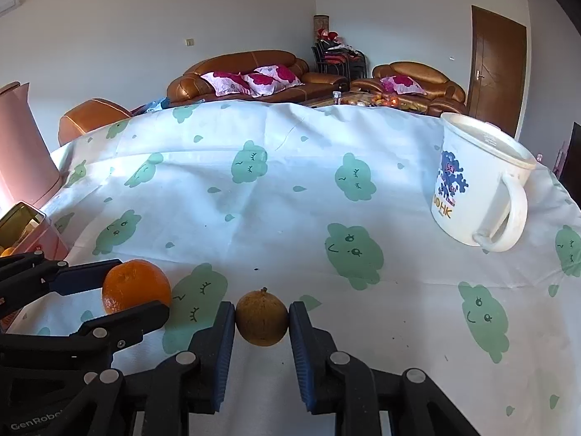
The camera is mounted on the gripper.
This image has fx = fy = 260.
> If someone blew on the orange near [135, 282] from the side facing away from the middle of the photo, which way would it drift in the image, left or right?
Options: left | right
right
> If you stood behind the lens, would the orange near [135, 282] be on your right compared to the small brownish-yellow round fruit near [262, 318]?
Options: no | yes
no
